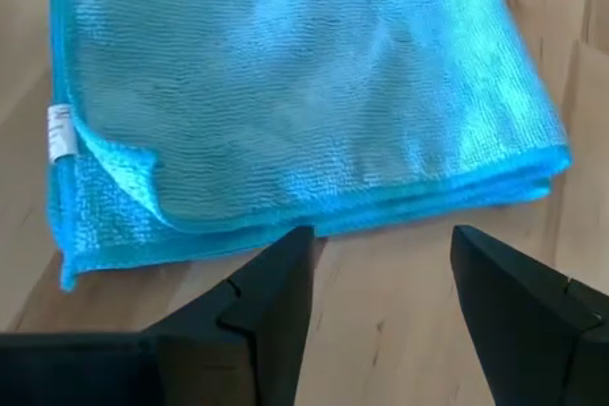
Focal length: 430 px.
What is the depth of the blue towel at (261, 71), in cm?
17.6
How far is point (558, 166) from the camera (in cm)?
17.5
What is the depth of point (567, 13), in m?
0.246
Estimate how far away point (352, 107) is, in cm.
17.9
